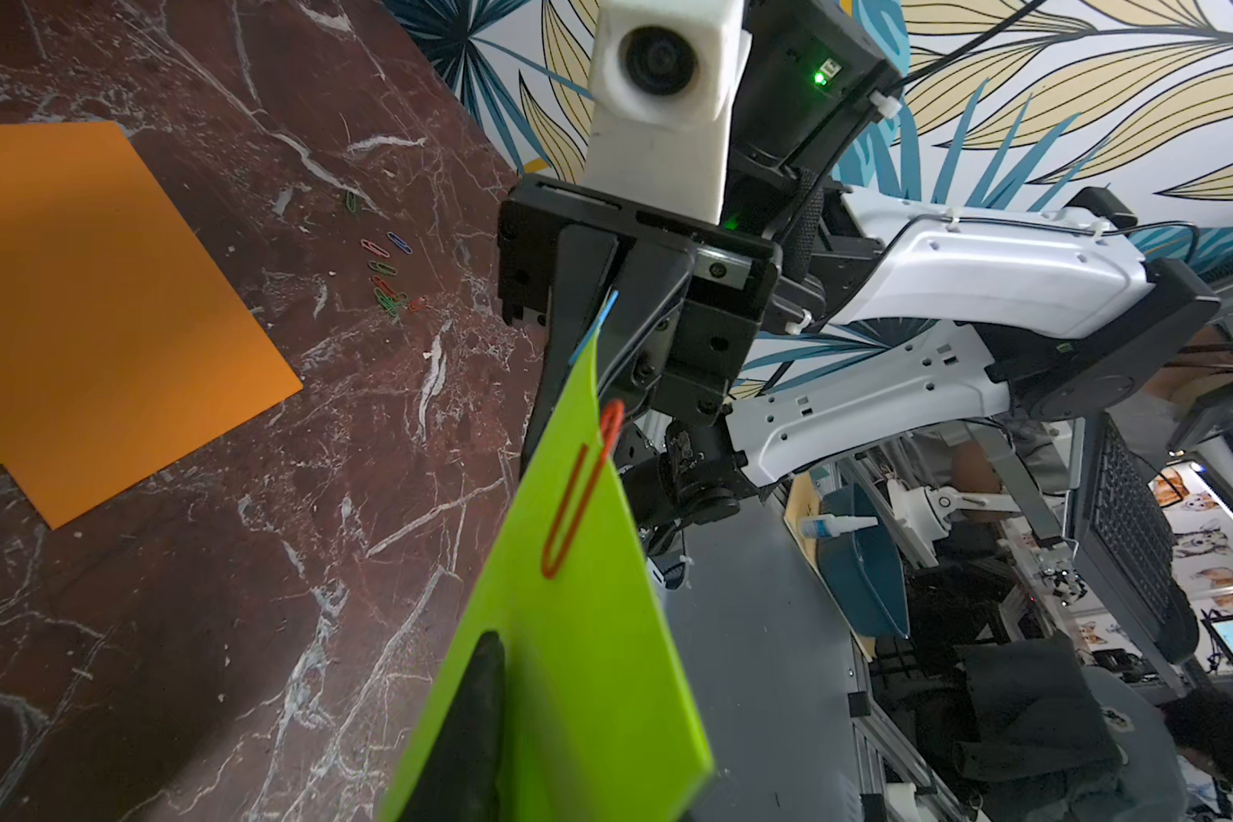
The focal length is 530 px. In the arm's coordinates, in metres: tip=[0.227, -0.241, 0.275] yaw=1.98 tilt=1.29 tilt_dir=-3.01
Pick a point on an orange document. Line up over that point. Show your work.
Orange document: pixel (22, 248)
Where the gripper would land: (145, 761)
Gap right in the picture ~ -0.152 m
Gap up in the picture ~ 0.207 m
Picture right, in the arm's axes = (cos(yaw), sin(yaw)) = (cos(1.98), sin(1.98)) = (-0.398, 0.917)
Picture up, in the arm's axes = (-sin(yaw), cos(yaw)) = (-0.917, -0.398)
Move = gap right * picture right + gap up * picture up = -0.152 * (-0.398, 0.917) + 0.207 * (-0.917, -0.398) = (-0.129, -0.222) m
Target = tip + move = (0.227, -0.241) + (-0.129, -0.222) = (0.098, -0.463) m
Distance to move = sqrt((-0.129)**2 + (-0.222)**2) = 0.257 m
Already lined up (within 0.02 m)? 0.257 >= 0.02, so no
